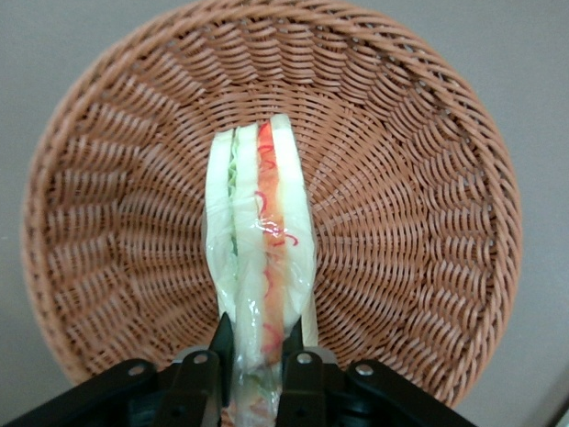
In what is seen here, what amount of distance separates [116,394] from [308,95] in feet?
0.652

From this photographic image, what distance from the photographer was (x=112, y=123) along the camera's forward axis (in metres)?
0.219

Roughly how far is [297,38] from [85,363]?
23.5 cm

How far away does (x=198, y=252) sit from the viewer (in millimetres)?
254

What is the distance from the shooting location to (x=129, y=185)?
24.8 cm

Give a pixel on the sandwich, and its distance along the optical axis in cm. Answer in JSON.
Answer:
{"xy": [261, 241], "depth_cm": 15.7}

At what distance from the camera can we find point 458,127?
0.199 meters

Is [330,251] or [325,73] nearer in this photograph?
[325,73]

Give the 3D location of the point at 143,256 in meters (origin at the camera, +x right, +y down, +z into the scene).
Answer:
(-0.100, 0.031, 0.253)

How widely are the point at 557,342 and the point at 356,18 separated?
0.280 m

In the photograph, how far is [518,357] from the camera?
27.3 centimetres

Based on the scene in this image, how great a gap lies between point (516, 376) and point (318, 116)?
25.3cm

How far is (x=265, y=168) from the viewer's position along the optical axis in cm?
17.0

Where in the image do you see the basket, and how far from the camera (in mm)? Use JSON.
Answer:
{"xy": [416, 222], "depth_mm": 245}

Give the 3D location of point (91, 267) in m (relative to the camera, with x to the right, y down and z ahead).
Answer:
(-0.129, 0.036, 0.238)

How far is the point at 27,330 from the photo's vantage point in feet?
0.907

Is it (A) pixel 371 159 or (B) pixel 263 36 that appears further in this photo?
(A) pixel 371 159

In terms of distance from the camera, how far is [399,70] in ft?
0.648

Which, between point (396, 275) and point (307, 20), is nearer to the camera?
point (307, 20)
